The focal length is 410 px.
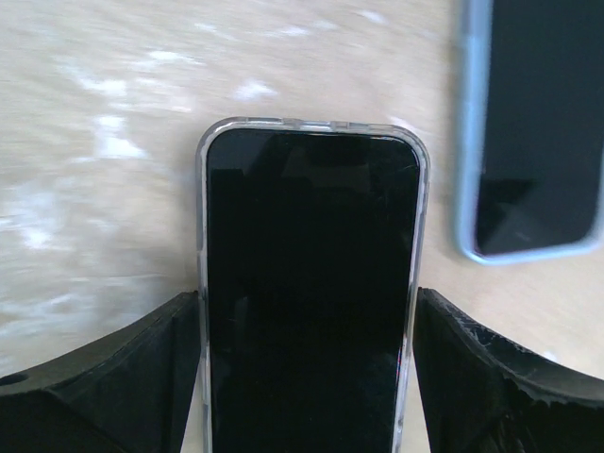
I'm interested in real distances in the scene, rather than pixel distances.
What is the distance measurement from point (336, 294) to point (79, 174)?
3.63 inches

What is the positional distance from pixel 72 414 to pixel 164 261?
82 millimetres

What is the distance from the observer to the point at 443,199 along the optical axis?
16.4 centimetres

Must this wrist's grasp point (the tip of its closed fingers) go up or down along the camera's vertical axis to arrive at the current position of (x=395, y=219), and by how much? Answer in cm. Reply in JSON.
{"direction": "up", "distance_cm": 2.9}

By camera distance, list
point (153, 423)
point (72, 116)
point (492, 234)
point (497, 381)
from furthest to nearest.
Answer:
point (492, 234) → point (72, 116) → point (153, 423) → point (497, 381)

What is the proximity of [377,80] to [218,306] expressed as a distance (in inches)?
3.88

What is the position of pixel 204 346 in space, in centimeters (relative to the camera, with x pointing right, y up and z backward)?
(-3.3, -4.1, -14.0)

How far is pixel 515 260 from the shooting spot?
16.6 centimetres

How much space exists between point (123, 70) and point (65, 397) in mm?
102

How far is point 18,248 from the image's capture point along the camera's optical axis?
13.7cm

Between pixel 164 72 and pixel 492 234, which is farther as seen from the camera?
pixel 492 234

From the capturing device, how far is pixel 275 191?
0.13 meters

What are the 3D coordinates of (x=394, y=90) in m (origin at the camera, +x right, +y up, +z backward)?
(0.035, 0.051, -0.151)

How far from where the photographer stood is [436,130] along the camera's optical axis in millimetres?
157

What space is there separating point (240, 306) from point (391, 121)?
0.09 meters

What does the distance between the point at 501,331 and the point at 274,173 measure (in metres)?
0.14

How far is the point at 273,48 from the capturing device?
0.457ft

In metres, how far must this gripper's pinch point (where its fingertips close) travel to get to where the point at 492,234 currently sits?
0.08

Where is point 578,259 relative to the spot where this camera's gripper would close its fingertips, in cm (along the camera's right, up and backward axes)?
(13.2, 1.0, -3.9)

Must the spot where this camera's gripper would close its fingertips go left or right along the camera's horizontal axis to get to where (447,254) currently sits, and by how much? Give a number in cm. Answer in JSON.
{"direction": "right", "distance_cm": 5.9}

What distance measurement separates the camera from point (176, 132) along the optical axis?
139 mm

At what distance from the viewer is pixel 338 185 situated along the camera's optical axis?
12.8cm

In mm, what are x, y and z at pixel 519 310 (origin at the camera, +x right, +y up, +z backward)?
(104, -40, -186)

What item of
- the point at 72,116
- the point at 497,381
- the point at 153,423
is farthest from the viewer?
the point at 72,116

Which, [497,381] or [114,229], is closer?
[497,381]

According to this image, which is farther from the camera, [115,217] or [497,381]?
[115,217]

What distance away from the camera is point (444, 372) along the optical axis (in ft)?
0.33
